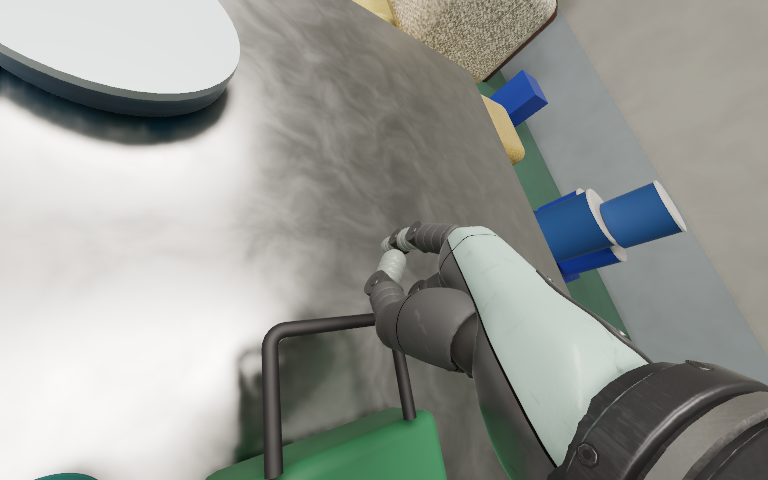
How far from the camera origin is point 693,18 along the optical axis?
278.6 centimetres

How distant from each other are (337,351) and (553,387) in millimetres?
225

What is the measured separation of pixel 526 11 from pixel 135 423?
1381 mm

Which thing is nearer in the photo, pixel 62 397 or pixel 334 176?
pixel 62 397

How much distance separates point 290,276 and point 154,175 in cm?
13.4

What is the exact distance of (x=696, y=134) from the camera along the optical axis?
9.184 ft

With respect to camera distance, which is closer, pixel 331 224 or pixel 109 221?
pixel 109 221

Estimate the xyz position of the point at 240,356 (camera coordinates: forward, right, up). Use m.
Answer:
(0.215, -0.109, -0.089)

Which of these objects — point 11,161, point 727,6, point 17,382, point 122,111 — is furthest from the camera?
point 727,6

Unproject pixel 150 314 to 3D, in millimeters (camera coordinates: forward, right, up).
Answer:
(193, -160, -51)

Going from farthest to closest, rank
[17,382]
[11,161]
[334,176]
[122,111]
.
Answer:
[334,176]
[122,111]
[11,161]
[17,382]

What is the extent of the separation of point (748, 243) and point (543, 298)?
4.124m

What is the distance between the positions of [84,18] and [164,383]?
0.266 m

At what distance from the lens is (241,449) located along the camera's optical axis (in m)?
0.195

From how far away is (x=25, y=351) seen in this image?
0.513ft

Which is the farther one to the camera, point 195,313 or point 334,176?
point 334,176

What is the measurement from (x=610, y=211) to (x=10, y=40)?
251.5cm

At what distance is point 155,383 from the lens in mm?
182

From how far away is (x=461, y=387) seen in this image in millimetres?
334

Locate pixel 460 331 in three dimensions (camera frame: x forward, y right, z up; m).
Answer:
(0.093, 0.025, -0.030)

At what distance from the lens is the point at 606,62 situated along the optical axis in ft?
10.882

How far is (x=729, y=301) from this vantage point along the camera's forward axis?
2672mm

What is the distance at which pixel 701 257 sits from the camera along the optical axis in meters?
2.797
